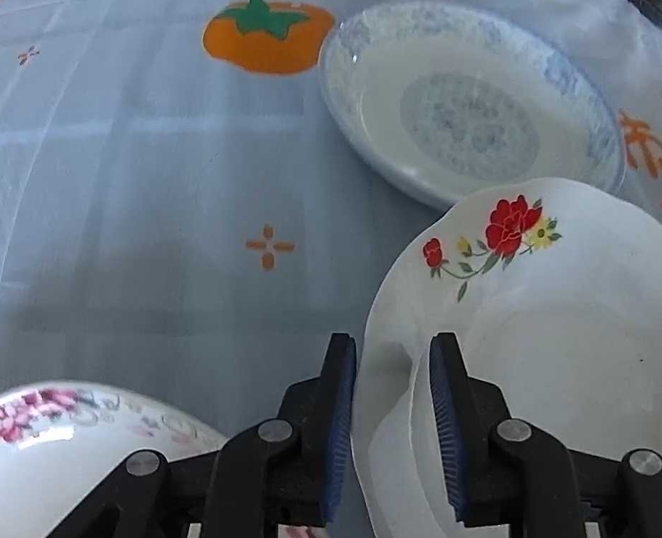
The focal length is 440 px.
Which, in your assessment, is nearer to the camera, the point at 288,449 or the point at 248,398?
the point at 288,449

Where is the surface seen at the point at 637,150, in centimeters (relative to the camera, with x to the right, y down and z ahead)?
(21.3, -8.0, 24.4)

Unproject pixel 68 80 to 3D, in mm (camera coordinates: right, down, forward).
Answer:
(-169, -111, 220)

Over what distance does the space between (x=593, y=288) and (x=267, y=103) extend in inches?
7.28

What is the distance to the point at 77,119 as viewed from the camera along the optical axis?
207 mm

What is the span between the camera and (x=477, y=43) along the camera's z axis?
251 mm

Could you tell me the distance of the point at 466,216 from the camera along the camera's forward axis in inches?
5.64

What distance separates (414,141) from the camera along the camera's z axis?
0.704 feet

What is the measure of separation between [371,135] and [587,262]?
0.119m

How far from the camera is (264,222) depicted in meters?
0.191

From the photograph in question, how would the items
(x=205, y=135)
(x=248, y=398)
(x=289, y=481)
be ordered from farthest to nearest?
(x=205, y=135)
(x=248, y=398)
(x=289, y=481)

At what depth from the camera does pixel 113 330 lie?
163 mm

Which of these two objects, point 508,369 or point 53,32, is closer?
point 508,369

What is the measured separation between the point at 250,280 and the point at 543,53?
231 mm

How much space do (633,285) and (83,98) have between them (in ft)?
0.983

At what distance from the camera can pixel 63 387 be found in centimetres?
12.2

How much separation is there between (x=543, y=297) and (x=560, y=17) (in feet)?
1.042

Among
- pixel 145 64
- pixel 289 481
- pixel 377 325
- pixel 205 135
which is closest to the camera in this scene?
pixel 289 481

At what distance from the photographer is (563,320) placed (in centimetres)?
16.1

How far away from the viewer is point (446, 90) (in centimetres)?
23.6

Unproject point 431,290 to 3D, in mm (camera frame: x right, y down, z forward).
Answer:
(31, 7, 135)

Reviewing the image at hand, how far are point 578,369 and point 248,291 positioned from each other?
0.140 m

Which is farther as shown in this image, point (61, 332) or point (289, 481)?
point (61, 332)
